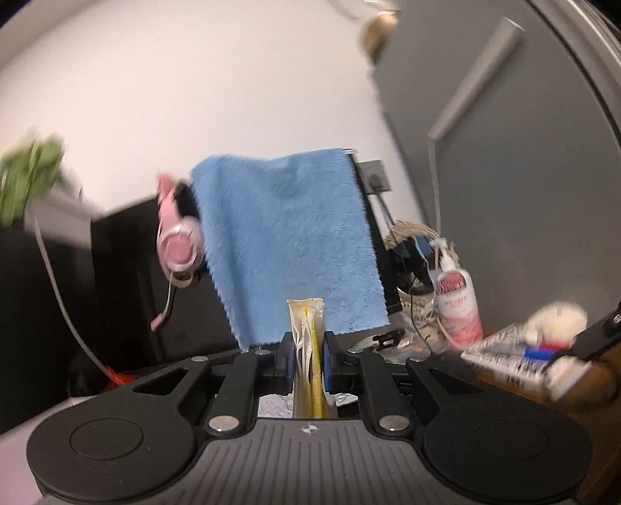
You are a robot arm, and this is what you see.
Range to the folded shopping bag at (309,350) (centimeters)?
Roughly 11.8cm from the viewpoint.

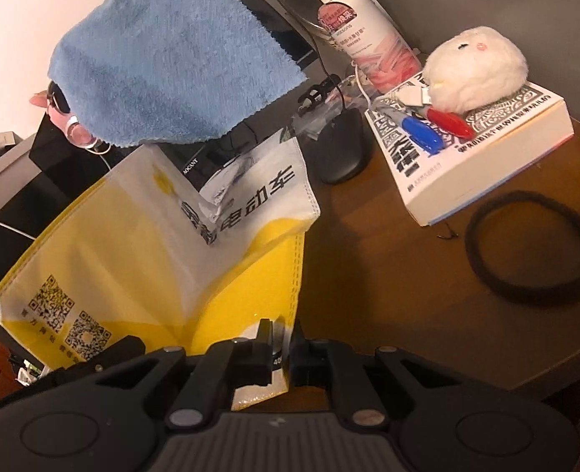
Range to the worktop at (406,285) (centimeters)?
Roughly 15.9cm from the viewpoint.

